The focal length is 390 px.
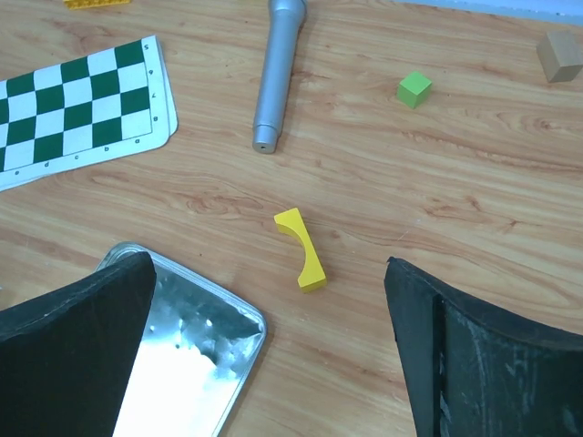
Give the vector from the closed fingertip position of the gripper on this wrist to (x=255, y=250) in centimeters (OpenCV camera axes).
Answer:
(-2.7, 1.5, 24.0)

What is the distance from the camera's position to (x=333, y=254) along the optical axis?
0.38 metres

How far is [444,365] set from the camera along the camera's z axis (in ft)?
0.31

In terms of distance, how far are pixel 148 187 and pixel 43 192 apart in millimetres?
128

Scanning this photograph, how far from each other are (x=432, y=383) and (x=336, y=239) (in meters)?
0.29

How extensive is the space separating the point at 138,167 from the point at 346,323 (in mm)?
285

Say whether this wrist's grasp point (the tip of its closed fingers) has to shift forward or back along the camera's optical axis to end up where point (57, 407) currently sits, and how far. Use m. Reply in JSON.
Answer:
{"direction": "back", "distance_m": 0.064}

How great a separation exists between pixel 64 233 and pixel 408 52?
0.45 metres

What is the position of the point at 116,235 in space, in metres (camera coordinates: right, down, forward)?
(-0.186, 0.018, 0.410)

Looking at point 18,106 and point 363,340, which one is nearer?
point 363,340

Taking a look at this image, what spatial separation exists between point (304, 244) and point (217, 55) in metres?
0.29

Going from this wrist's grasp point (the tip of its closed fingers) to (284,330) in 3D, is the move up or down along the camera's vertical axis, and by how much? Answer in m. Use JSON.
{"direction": "down", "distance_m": 0.085}

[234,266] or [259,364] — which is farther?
[234,266]

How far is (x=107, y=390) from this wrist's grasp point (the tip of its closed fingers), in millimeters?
67

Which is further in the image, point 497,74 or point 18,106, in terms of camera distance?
point 18,106

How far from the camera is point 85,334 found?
0.10 meters

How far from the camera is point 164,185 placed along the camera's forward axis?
42.9 cm

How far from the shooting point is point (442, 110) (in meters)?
0.43

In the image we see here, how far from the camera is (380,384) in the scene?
332 millimetres

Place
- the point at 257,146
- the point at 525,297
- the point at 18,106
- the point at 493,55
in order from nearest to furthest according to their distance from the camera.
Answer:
the point at 525,297, the point at 257,146, the point at 493,55, the point at 18,106

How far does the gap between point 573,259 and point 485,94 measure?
197mm

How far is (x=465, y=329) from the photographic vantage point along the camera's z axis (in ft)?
0.27

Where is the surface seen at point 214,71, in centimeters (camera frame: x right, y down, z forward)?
(-9.7, -18.5, 48.7)

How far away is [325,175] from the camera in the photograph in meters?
0.41

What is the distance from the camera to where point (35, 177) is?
0.45 metres

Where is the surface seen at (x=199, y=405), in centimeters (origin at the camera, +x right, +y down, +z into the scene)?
(-8.0, 16.2, 33.6)

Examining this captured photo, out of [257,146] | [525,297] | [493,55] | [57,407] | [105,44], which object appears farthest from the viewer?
[105,44]
